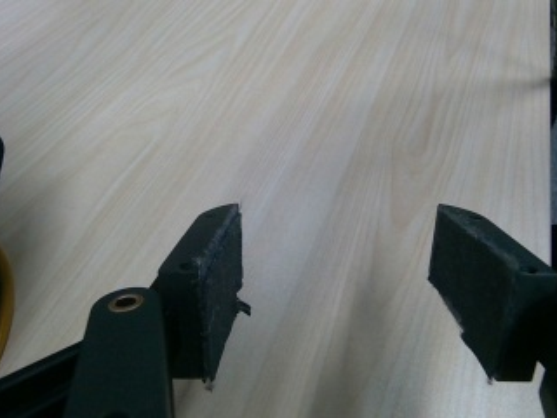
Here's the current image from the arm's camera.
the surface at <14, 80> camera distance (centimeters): 30.2
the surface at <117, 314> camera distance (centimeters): 6.7
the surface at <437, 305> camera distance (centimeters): 16.2
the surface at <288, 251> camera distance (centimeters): 18.6
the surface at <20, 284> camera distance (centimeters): 19.3
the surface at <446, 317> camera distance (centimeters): 15.8
